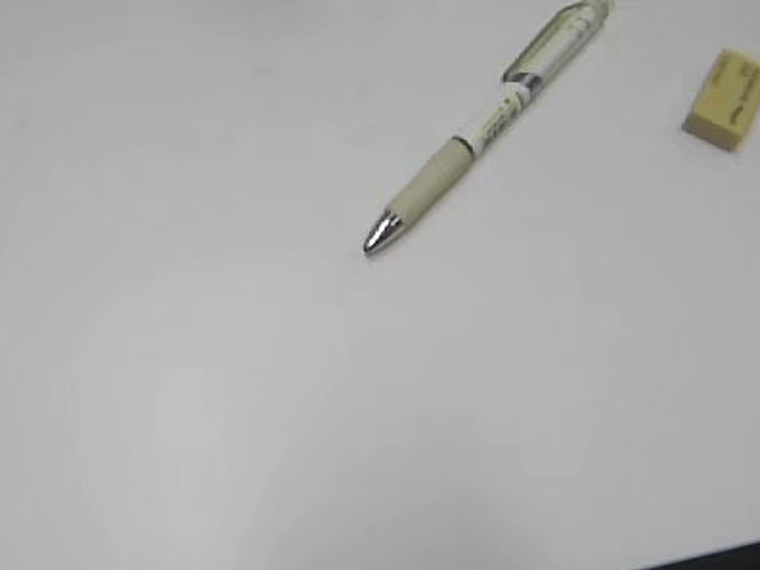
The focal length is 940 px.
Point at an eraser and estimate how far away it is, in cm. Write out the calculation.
Location: (726, 106)
Endpoints: (708, 142), (749, 59)
Apparent size = √((749 - 708)² + (142 - 59)²) = 93 px
Real size ≈ 3.4 cm
Depth = focal length · real size / apparent size = 940 · 3.4 / 93 = 34.4 cm
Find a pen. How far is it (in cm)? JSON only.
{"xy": [542, 65], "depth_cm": 35.1}
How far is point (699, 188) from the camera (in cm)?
34.9
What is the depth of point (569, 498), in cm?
31.5
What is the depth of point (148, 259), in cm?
33.2
